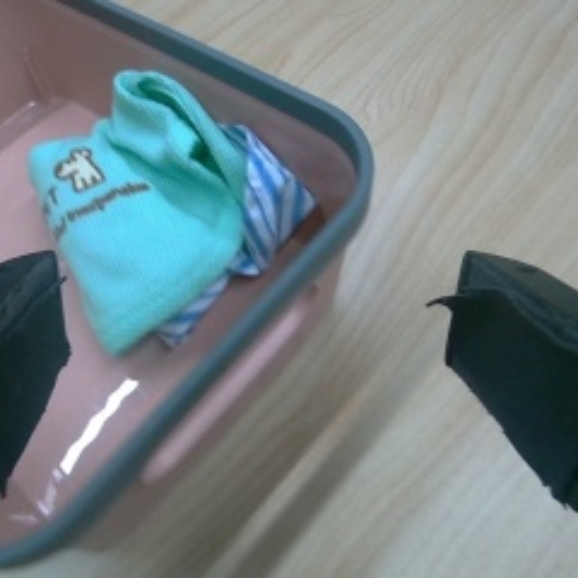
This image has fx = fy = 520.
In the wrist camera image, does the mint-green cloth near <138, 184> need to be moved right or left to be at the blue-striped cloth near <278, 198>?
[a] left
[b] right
b
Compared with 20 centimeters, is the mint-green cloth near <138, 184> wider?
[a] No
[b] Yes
a
